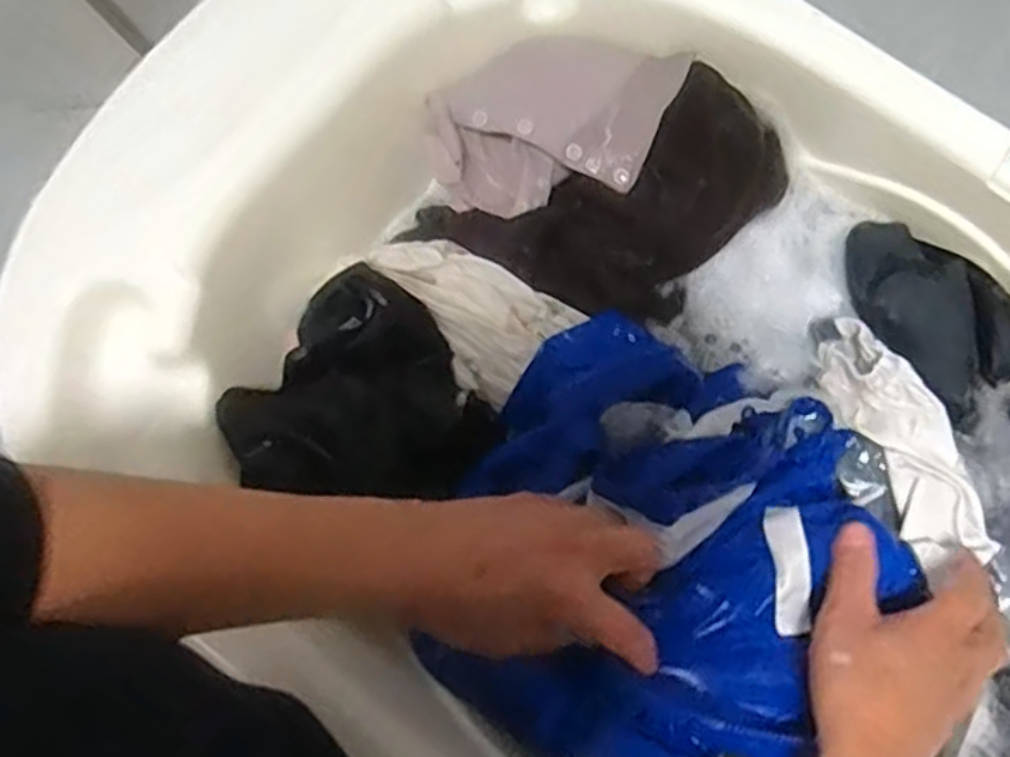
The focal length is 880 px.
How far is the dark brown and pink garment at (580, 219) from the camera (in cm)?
58.6
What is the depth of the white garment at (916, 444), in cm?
56.9
